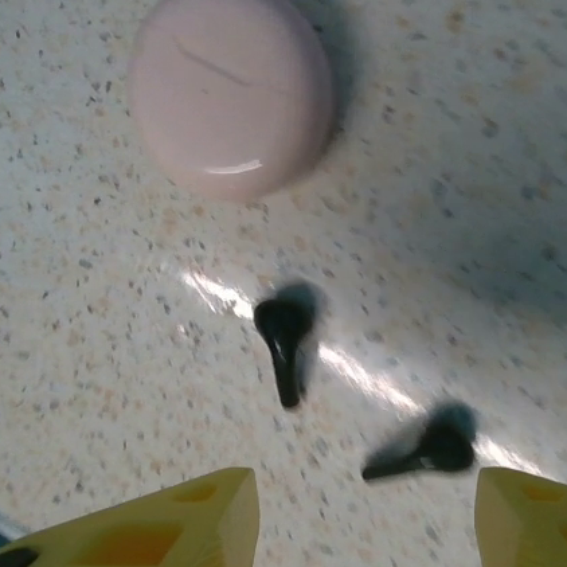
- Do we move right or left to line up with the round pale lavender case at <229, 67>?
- Pretty sure it's left.
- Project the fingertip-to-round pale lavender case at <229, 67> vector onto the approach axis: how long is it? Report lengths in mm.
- Still 54 millimetres.
